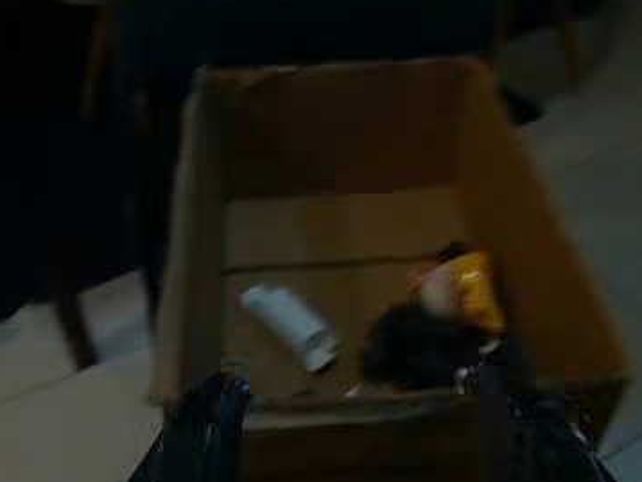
Q: Of the two, pixel (237, 312) and pixel (300, 441), which one is farther back?
A: pixel (237, 312)
Q: Please tell me the depth of pixel (472, 312) as seen from the camera. Answer in centimeters.
A: 66.0 centimeters
Q: From pixel (492, 167), how far is pixel (348, 291) (centimeters)?
A: 19.0 centimeters
Q: Guess how far pixel (492, 167) is from the lens. Answer in centimeters.
A: 74.4 centimeters
Q: Find the distance between pixel (458, 13) and the camera. Answer in centimeters.
A: 81.1 centimeters
Q: At what distance from the camera does pixel (348, 291) appear (centimeters)?
A: 75.7 centimeters
